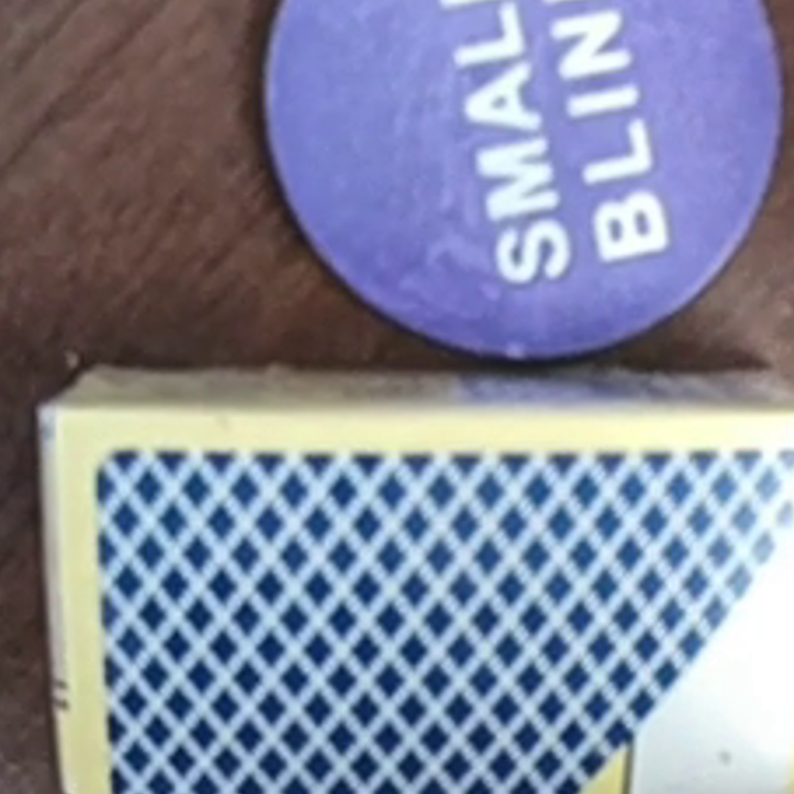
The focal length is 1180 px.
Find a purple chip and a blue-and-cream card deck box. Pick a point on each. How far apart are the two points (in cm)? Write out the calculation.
Purple chip: at (519, 47), depth ≈ 10.3 cm
Blue-and-cream card deck box: at (442, 666), depth ≈ 8.9 cm
Offset in the image plane ≈ 5.2 cm
Depth offset = 10.3 − 8.9 = 1.4 cm
Straight-line distance = √(offset in the image plane² + depth offset²) = √(5.2² + 1.4²) = 5.4 cm
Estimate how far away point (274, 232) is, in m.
0.108
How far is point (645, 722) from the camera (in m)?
0.090
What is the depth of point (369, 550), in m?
0.088
